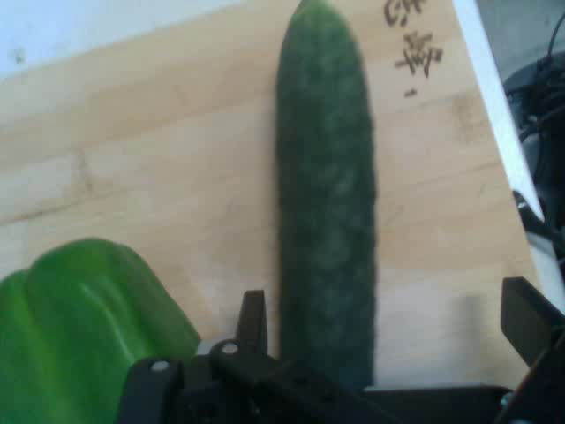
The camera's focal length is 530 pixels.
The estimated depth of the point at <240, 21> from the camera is 9.4 inches.
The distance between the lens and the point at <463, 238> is 8.4 inches.
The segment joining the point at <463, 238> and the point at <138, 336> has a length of 5.1 inches.
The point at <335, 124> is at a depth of 8.5 inches.
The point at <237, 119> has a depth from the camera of 9.2 inches.
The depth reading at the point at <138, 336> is 7.0 inches.
